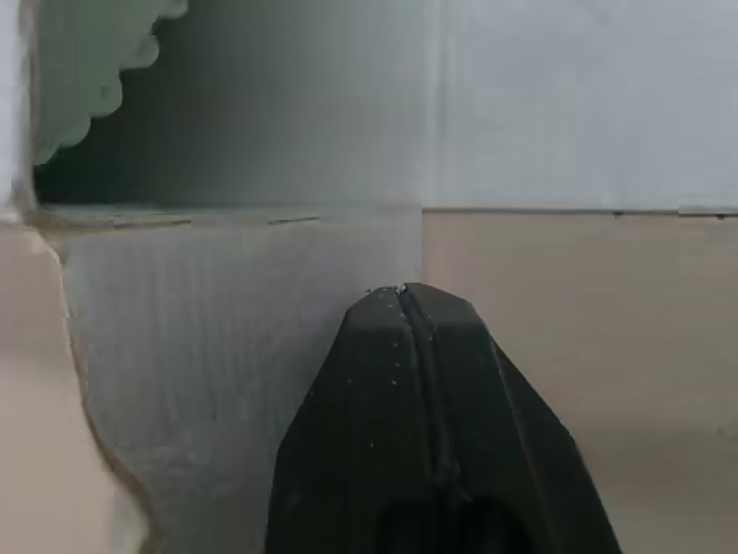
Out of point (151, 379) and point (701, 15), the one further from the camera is point (701, 15).
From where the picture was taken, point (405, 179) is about 12.4 centimetres away.
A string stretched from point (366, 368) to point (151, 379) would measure 2.3 centimetres.
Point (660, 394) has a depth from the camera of 10.7 centimetres.
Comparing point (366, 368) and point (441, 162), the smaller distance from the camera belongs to point (366, 368).
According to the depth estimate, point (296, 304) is 8.2 centimetres from the camera.
